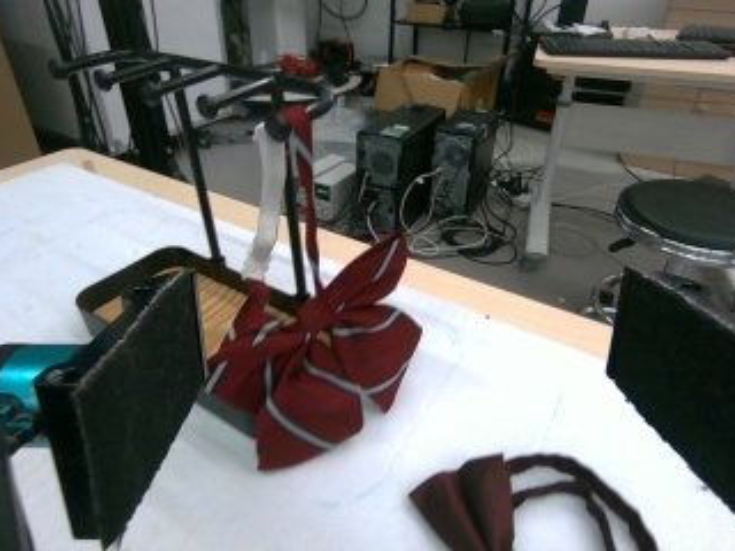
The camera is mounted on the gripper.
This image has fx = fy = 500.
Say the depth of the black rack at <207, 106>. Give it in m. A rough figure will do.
about 0.24 metres
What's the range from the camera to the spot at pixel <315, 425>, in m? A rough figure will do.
about 0.27 metres
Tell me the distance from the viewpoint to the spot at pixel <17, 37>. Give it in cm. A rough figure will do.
about 198 centimetres
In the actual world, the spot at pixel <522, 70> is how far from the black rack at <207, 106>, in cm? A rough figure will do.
about 258 centimetres
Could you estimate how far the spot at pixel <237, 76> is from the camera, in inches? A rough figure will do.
about 11 inches
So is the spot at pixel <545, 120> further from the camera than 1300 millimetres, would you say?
yep
